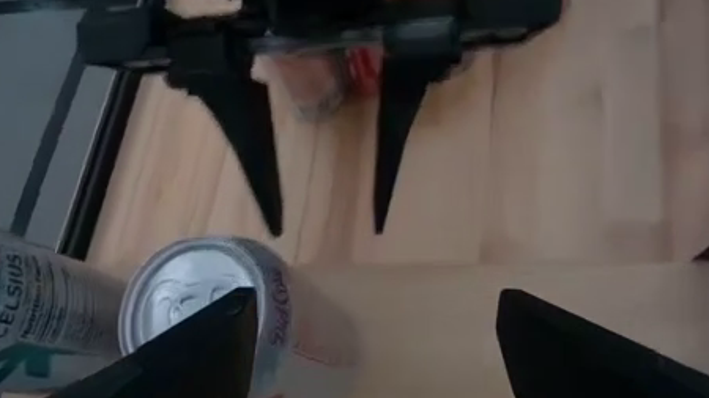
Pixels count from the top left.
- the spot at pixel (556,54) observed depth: 478 mm.
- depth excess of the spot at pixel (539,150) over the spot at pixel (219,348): 366 mm.
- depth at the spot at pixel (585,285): 257 mm.
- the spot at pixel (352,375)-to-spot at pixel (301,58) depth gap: 178 mm.
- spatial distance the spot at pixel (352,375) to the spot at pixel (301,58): 282 mm.
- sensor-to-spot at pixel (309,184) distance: 476 mm.
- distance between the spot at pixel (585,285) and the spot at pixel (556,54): 290 mm.
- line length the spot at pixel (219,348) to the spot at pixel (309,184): 399 mm.
